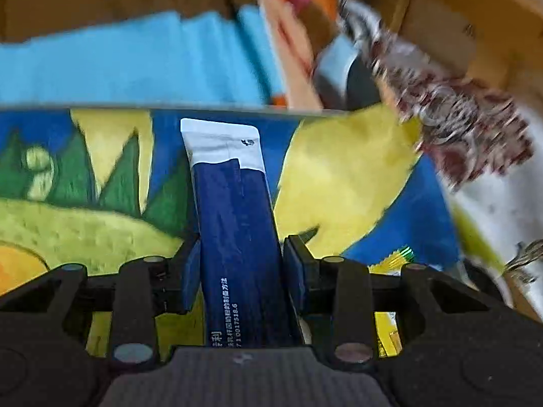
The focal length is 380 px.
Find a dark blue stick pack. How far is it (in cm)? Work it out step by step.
Location: (239, 238)
Endpoints: (199, 237), (275, 228)
Span in the image = √((275 − 199)² + (237 − 228)²) = 77 px
Real span ≈ 3.1 cm
Distance from the camera = focal length × real span / span in the image = 380 × 3.1 / 77 = 15.3 cm
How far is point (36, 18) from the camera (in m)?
0.243
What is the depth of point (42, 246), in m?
0.199
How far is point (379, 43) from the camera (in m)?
0.350
